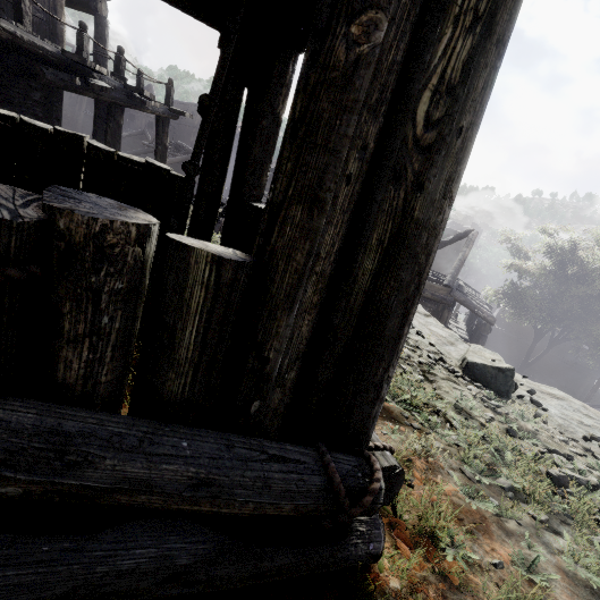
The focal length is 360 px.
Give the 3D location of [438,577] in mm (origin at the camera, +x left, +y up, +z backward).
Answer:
(-640, -1288, -1614)

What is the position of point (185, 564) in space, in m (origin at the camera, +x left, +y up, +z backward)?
(0.35, -0.81, -1.06)

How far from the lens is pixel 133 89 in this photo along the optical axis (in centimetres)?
996

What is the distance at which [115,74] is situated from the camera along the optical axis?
32.5 ft

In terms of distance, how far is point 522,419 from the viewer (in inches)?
148

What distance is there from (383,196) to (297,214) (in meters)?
0.33

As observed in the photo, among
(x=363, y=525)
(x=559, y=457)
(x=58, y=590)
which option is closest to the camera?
(x=58, y=590)

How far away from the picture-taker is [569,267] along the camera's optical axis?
27218 millimetres

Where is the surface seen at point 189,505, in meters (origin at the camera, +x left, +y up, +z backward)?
(0.31, -0.59, -1.00)

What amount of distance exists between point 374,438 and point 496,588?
2.91 feet

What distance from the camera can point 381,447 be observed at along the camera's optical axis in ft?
5.60

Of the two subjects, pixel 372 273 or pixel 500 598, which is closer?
pixel 372 273

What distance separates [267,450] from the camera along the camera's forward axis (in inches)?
44.4

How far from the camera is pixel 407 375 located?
3.52 m

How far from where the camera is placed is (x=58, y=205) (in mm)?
893

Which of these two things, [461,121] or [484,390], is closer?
[461,121]

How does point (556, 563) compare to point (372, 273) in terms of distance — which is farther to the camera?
point (556, 563)

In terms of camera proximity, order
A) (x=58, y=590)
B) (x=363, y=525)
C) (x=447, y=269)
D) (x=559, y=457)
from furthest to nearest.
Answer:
(x=447, y=269) > (x=559, y=457) > (x=363, y=525) > (x=58, y=590)

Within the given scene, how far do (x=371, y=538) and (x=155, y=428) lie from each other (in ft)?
3.32

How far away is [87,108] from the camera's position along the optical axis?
44.6m

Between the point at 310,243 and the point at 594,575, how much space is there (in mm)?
2395

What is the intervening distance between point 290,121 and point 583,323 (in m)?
32.3

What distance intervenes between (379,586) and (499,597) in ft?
1.74
